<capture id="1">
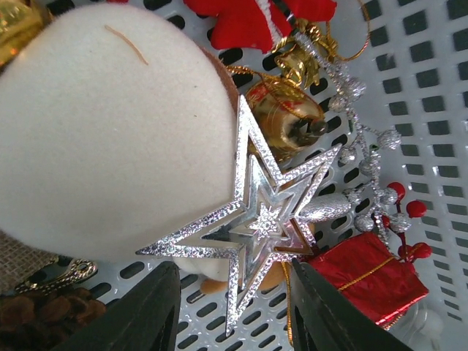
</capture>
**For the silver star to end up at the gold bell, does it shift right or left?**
left

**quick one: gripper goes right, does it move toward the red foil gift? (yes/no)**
yes

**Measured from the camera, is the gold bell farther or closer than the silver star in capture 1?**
closer

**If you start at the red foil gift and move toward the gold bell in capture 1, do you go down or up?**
up

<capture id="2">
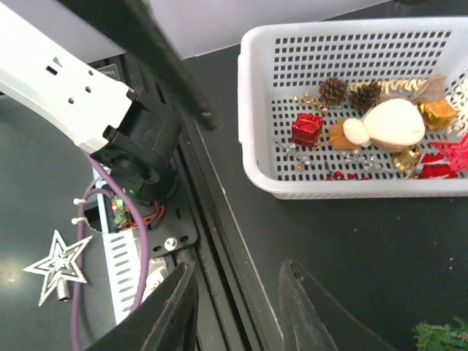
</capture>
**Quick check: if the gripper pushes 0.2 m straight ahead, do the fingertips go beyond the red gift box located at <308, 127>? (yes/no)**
no

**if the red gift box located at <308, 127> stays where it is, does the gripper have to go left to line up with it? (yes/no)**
no

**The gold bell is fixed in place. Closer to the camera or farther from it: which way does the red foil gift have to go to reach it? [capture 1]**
closer

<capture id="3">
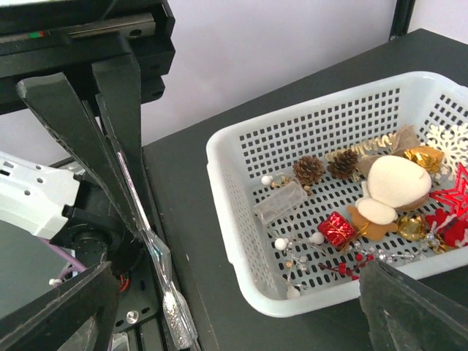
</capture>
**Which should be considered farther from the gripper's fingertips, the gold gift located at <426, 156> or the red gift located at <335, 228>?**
gold gift

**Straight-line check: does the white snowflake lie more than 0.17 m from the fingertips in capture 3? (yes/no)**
yes

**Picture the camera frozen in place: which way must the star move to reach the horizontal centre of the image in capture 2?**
left

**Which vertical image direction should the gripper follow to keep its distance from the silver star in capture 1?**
down

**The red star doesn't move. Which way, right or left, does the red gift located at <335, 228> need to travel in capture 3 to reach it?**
right

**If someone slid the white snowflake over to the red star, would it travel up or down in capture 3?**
down

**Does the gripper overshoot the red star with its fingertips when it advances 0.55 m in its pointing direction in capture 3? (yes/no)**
yes

